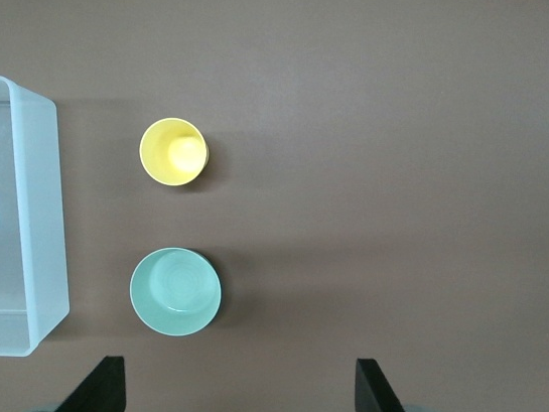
i need the depth for pixel (x=285, y=135)
Report lengths in inches. Just the number.
Answer:
20.6
the depth at pixel (x=66, y=374) in inches? Just the number.
Answer:
22.0
Is pixel (x=35, y=95) nearer the camera than pixel (x=441, y=365), or is it the reverse?
Answer:
pixel (x=35, y=95)
Please tell me the depth of pixel (x=523, y=262) as seen from the camera. Report lengths in inches. Just the number.
Answer:
21.4
What depth does the camera see pixel (x=106, y=155) at in inches? Just the number.
Answer:
20.6
